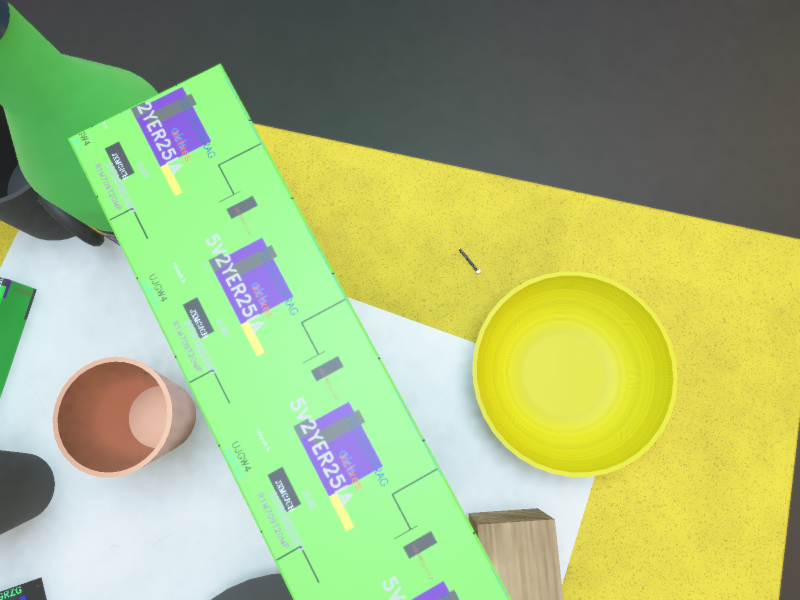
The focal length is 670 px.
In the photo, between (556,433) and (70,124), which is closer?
(70,124)

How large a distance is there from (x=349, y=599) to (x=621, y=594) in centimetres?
34.4

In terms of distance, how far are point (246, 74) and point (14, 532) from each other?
50.06 inches

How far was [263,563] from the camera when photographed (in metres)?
0.47

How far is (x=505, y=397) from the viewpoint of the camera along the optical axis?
0.48 metres

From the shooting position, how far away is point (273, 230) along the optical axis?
8.26 inches

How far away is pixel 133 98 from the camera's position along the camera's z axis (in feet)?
1.01

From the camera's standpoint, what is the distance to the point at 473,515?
0.46 metres

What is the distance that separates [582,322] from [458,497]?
0.513 feet

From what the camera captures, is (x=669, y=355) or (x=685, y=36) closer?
(x=669, y=355)

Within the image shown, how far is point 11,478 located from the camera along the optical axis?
41.5cm

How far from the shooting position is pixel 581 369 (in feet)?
1.60

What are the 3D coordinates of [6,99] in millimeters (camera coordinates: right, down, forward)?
(-151, -77, 256)

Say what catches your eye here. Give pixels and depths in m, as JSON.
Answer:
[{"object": "box", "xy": [278, 355], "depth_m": 0.203}]

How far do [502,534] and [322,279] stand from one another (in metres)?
0.28

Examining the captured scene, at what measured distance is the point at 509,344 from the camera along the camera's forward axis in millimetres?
487

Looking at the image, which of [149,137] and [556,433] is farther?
[556,433]

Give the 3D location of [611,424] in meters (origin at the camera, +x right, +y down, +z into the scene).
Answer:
(0.151, 0.089, 0.475)
